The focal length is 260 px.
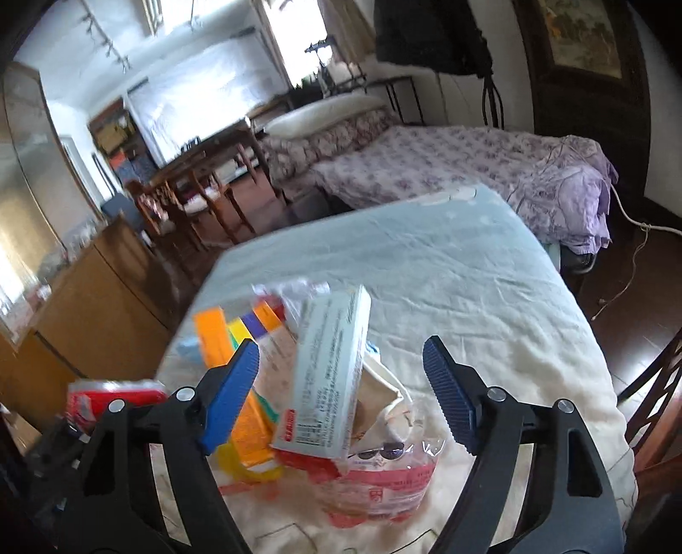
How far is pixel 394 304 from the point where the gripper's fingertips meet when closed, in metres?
0.140

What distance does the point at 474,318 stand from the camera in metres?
0.212

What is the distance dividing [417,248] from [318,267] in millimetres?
129

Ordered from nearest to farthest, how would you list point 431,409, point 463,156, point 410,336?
point 431,409 → point 410,336 → point 463,156

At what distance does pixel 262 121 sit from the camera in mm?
2888

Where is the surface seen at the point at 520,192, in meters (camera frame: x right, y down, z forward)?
(0.448, -0.199, 0.524)

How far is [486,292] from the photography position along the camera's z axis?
22.6 centimetres

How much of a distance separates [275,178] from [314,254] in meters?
1.361

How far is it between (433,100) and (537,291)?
1.683m

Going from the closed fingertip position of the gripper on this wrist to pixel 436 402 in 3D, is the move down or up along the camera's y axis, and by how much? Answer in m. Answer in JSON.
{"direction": "down", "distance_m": 0.062}

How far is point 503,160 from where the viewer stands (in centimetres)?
76.1

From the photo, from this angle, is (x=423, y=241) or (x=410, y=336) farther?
(x=423, y=241)

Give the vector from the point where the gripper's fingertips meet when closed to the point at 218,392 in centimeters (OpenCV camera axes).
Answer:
(-4.2, 0.4, -5.5)

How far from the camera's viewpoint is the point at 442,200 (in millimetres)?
354

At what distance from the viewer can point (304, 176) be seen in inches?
52.37

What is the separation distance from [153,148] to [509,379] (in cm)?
367.1

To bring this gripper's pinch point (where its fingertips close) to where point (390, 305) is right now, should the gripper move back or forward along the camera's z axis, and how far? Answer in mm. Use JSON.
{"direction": "forward", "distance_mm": 131}

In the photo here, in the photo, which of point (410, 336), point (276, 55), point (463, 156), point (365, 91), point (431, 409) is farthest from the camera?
point (276, 55)

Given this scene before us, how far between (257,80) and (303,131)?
2385 mm

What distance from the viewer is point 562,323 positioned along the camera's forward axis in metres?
0.166

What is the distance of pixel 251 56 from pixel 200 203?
2750 mm

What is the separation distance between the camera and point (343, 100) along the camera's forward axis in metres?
1.348

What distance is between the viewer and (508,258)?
242 mm

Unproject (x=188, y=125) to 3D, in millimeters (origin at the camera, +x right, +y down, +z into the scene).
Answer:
(-1881, -1792, 2431)

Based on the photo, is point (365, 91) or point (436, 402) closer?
point (436, 402)

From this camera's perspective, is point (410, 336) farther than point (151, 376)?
No

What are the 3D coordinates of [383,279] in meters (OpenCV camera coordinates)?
(0.047, 0.008, 0.290)
